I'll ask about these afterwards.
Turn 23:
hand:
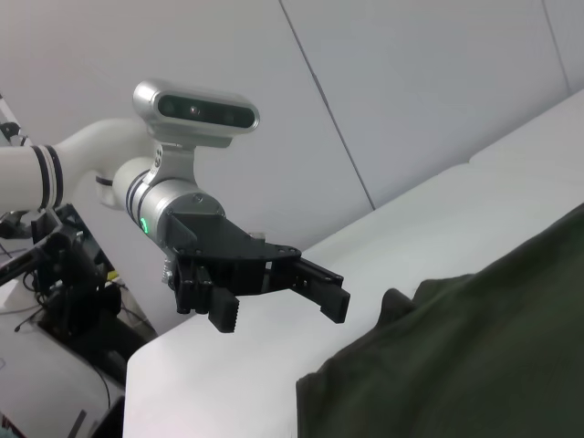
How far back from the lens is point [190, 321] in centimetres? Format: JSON {"value_cm": 81.7}
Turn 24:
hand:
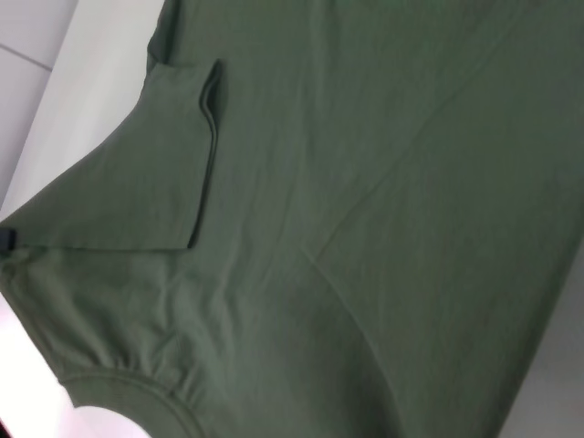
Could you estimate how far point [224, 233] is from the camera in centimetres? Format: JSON {"value_cm": 41.6}
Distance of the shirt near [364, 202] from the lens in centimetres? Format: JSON {"value_cm": 32.8}
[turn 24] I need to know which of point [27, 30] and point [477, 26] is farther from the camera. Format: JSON {"value": "point [27, 30]"}
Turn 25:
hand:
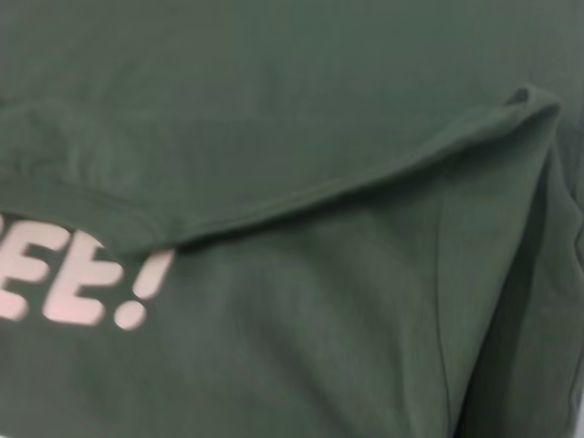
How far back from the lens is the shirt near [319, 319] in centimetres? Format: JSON {"value_cm": 23.2}
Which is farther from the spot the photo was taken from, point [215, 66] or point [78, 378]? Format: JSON {"value": "point [215, 66]"}
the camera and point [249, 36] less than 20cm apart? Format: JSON {"value": false}
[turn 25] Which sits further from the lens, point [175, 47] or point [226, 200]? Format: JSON {"value": "point [175, 47]"}
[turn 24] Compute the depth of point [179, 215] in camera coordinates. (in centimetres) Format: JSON {"value_cm": 46.2}
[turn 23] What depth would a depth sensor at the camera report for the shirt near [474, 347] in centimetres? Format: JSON {"value_cm": 46.7}
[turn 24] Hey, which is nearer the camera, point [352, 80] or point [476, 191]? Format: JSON {"value": "point [476, 191]"}
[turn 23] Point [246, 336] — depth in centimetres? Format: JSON {"value_cm": 69.5}
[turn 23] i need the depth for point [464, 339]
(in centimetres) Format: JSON {"value_cm": 48.2}
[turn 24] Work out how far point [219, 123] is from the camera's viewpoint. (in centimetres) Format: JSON {"value_cm": 46.5}
